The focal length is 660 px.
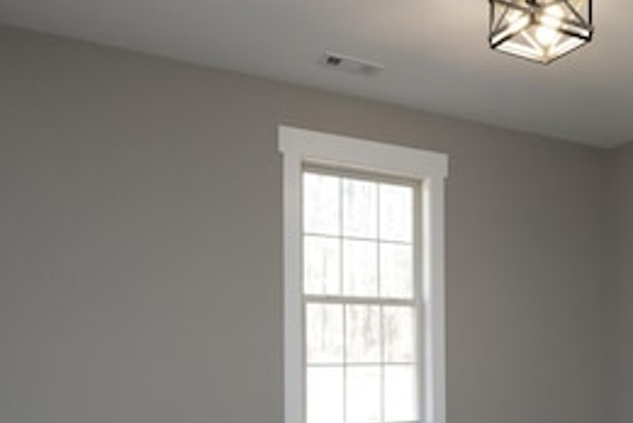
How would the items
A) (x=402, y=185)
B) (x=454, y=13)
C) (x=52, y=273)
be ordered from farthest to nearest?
(x=402, y=185) > (x=52, y=273) > (x=454, y=13)

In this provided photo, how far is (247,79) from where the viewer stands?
382cm

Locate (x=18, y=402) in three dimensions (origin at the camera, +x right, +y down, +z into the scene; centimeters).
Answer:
(-127, 88, 329)

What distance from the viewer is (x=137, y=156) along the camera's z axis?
11.9 feet

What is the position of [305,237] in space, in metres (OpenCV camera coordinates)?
(-0.03, 0.16, 3.89)

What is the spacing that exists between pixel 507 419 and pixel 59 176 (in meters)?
2.83

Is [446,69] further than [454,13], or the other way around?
[446,69]

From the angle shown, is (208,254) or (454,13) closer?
(454,13)

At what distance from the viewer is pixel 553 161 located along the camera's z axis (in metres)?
4.41

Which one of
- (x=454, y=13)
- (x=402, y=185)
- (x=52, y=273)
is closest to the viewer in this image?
(x=454, y=13)

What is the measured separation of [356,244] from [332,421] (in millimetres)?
1044

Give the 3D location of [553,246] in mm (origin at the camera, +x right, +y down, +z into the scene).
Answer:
(1635, 234, 4326)

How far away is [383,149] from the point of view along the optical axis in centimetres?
399

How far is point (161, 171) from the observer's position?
11.9ft

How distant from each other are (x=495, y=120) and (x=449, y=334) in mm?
1405

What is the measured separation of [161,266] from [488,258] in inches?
75.9

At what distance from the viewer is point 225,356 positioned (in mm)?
3587

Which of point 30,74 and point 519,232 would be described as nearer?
point 30,74

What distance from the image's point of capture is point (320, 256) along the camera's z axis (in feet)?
12.8

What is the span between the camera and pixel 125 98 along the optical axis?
3.64 meters

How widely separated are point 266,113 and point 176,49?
522mm

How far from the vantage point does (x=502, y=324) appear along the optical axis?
413 cm

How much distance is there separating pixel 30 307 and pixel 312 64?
5.72ft
